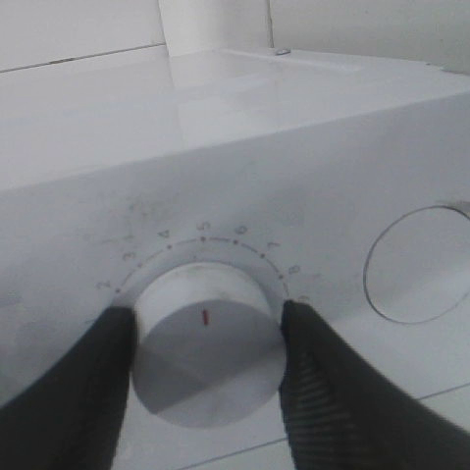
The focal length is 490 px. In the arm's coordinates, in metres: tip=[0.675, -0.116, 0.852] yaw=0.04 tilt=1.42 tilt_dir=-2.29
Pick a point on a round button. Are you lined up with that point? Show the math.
Round button: at (422, 266)
Spot straight below the gripper: (204, 343)
Error right in the picture ~ -0.008 m (as if seen from straight overhead; perspective puts the point's pixel right of the landing spot)
Error up in the picture ~ -0.006 m (as if seen from straight overhead; perspective puts the point's pixel above the landing spot)
Picture right, in the arm's axes = (cos(yaw), sin(yaw)) = (cos(0.04), sin(0.04)) = (0.999, 0.040)
Picture up, in the arm's axes = (-sin(yaw), cos(yaw)) = (-0.040, 0.999)
Move = error right * picture right + error up * picture up = -0.008 * (0.999, 0.040) + (-0.006) * (-0.040, 0.999) = (-0.008, -0.006) m
New position = tip + move = (0.675, -0.116) + (-0.008, -0.006) = (0.667, -0.122) m
Length of the move = sqrt((-0.008)**2 + (-0.006)**2) = 0.010 m
Lined up (within 0.02 m)? 0.010 < 0.02, so yes
